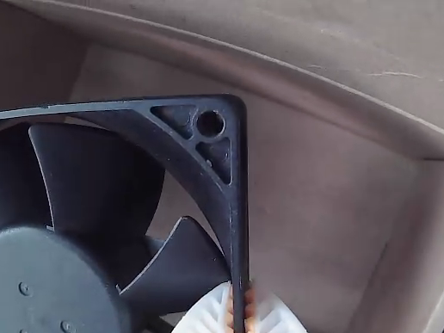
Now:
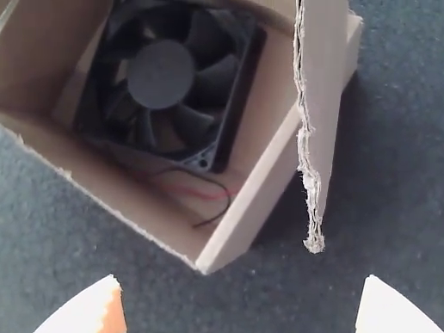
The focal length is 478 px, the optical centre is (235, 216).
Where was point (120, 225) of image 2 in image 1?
out of view
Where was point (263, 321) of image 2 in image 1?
out of view
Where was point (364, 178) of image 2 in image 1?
out of view
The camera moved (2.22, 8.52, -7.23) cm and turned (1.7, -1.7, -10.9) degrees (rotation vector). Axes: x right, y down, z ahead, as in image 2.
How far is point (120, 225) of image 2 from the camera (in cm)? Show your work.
Match in image 1: out of view, so can't triangulate
Depth ≈ 29.8 cm
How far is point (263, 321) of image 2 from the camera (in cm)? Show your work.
Match in image 1: out of view, so can't triangulate
Depth ≈ 27.9 cm
